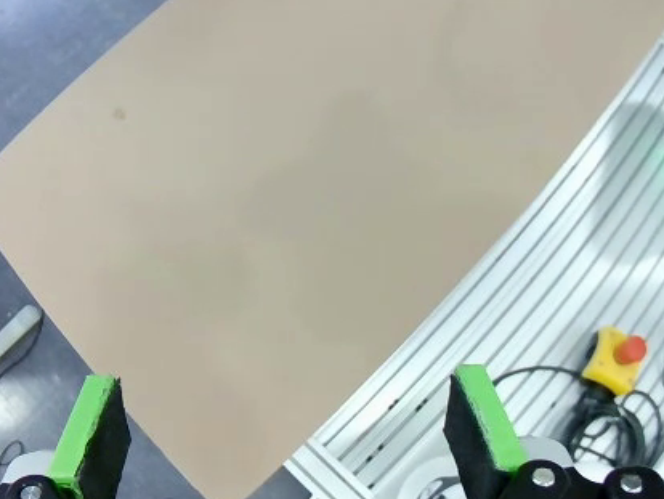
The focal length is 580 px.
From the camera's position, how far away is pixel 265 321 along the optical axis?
703 millimetres

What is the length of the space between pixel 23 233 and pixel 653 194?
988mm

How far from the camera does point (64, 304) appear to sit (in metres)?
0.712

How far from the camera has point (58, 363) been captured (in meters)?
1.580

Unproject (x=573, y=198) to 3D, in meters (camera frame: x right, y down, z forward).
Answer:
(0.389, -0.079, 0.880)

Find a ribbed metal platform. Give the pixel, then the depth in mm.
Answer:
[610, 233], 867 mm

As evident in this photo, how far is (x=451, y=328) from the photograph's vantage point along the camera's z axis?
83.7 centimetres

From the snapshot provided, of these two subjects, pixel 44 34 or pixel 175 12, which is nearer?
pixel 175 12

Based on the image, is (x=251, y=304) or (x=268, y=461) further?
(x=251, y=304)

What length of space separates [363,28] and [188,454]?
62.4 cm

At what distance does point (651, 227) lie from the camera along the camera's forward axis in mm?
867

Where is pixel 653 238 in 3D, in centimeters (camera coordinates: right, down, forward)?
(53.2, -1.4, 86.3)

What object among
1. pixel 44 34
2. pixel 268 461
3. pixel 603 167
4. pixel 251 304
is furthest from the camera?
pixel 44 34

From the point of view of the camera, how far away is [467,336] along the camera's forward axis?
0.834 meters

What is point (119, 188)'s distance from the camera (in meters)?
0.747

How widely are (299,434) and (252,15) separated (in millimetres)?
586

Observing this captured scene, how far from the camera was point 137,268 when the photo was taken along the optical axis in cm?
72.1

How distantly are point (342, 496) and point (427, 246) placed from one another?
375mm
